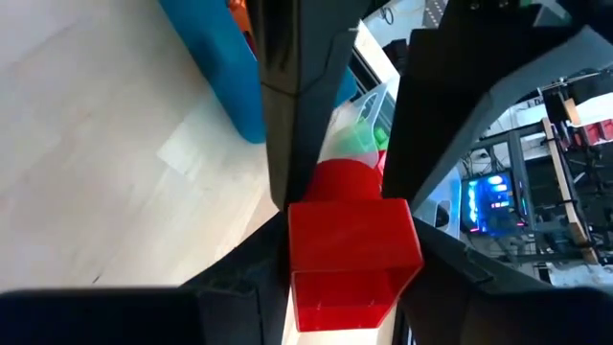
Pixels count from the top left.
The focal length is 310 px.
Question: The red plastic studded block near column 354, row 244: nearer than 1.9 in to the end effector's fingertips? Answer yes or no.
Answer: yes

